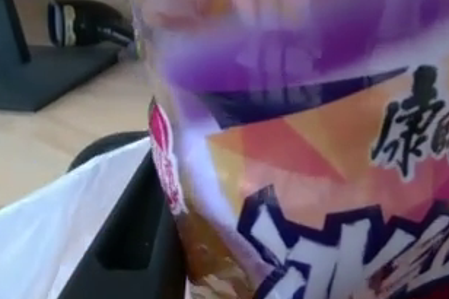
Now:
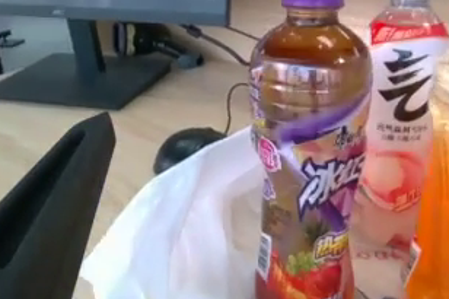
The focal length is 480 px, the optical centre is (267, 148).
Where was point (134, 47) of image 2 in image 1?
[75, 35]
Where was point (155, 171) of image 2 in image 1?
hidden
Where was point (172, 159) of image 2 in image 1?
hidden
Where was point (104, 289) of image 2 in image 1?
out of view
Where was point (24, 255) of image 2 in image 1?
on the gripper
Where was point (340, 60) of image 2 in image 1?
out of view
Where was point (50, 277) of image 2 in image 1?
on the gripper
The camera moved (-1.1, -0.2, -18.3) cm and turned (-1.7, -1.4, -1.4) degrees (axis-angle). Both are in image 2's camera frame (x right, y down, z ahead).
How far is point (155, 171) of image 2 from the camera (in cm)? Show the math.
Same point in image 1: hidden, so can't triangulate
Depth ≈ 50.0 cm
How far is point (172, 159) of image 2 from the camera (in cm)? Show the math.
Same point in image 1: hidden, so can't triangulate
Depth ≈ 49.4 cm
